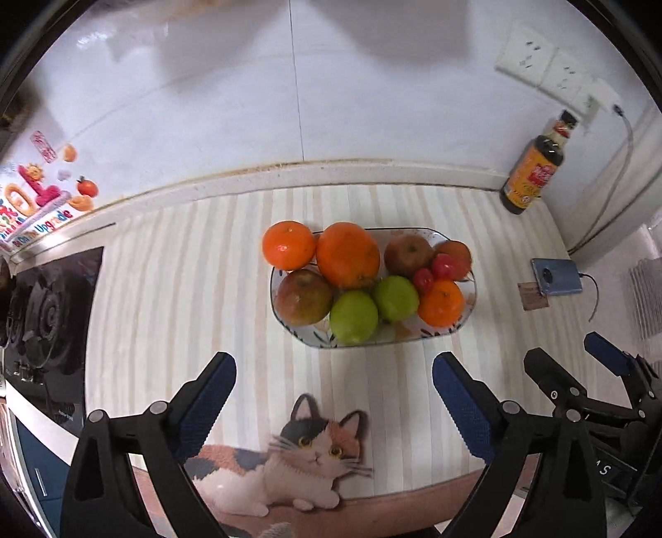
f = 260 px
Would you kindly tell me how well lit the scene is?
Brightly and fairly evenly lit
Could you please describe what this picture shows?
A gripper's two jaws reach over a kitchen counter with a striped cover, where a plate of mixed fruit sits near a bottle, a stove and a cat picture.
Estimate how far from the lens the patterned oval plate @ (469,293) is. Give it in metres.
approximately 0.312 metres
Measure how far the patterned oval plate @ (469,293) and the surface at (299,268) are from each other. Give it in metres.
approximately 0.229 metres
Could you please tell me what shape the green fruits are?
Round
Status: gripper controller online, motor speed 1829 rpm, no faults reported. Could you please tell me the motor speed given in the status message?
1829 rpm
